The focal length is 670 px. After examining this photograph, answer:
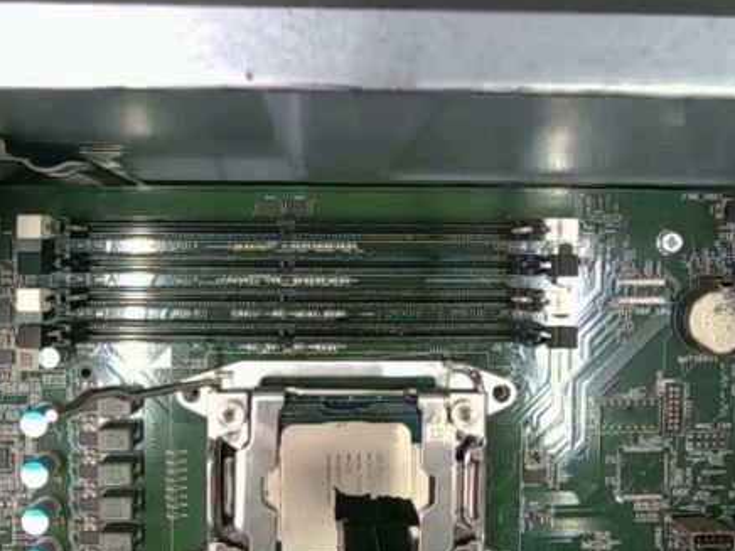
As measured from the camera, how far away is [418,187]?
0.667 feet

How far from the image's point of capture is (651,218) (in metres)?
0.213

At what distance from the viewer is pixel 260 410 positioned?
0.646 ft

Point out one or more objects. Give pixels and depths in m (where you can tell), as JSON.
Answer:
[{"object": "cpu", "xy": [339, 486]}, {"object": "motherboard", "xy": [606, 364], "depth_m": 0.213}, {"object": "coin battery", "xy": [718, 317], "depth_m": 0.210}]

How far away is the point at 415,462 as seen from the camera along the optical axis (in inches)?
7.97

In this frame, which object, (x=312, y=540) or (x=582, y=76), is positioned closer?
(x=582, y=76)

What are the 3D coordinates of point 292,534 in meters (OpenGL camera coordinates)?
(-0.023, -0.078, -0.199)

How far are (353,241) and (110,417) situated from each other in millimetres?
90

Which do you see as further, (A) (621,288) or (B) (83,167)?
(A) (621,288)

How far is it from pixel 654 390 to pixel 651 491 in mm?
32

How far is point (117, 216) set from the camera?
0.199 m

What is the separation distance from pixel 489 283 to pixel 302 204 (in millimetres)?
62

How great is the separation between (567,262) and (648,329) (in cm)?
4.2

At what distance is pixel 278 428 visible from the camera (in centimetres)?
19.9

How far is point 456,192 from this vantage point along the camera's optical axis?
202 millimetres

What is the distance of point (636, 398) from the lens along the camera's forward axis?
0.215m

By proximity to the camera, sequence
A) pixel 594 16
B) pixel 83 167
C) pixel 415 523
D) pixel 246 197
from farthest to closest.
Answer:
pixel 246 197
pixel 83 167
pixel 415 523
pixel 594 16

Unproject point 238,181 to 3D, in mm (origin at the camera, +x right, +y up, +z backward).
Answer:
(-39, 28, -200)
